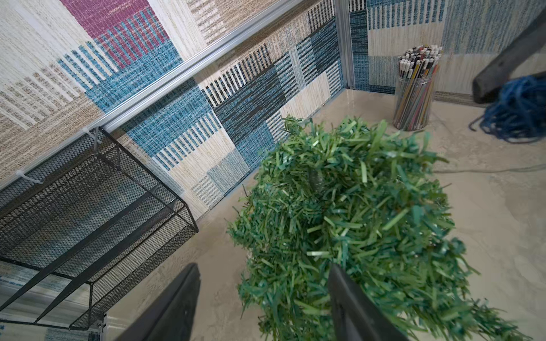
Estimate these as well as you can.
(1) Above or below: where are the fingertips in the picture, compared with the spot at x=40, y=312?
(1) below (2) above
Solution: (2) above
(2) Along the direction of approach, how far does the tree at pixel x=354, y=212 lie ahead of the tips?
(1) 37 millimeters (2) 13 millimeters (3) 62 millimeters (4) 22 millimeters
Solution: (1) 37 millimeters
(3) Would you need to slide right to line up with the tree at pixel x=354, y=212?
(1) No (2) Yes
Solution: (2) Yes
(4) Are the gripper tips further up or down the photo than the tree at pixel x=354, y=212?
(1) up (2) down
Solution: (2) down
